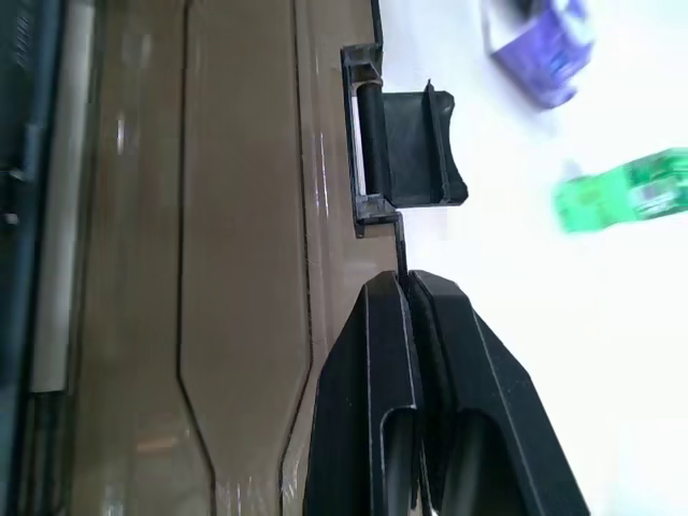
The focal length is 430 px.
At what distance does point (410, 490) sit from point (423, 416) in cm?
1.2

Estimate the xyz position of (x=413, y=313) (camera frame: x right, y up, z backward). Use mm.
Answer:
(13, -10, -77)

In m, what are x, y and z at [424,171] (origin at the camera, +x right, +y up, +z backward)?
(0.021, 0.021, -0.103)

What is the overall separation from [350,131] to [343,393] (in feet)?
0.229

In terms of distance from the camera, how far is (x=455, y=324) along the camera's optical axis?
68mm

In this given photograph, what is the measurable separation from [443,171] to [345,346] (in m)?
0.053

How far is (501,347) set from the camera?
6.7 cm

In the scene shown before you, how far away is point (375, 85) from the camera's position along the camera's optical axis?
0.352 ft

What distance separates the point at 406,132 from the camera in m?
0.106

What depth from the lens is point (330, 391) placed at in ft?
0.205

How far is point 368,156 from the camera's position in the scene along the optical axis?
105mm

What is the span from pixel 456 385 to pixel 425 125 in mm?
70

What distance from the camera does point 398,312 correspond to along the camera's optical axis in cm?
7.3

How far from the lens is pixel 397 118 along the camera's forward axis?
0.107m

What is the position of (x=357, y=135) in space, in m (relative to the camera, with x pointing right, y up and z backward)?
(0.005, 0.031, -0.107)

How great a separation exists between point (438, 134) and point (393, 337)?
5.8cm

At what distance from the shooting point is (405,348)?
66 mm
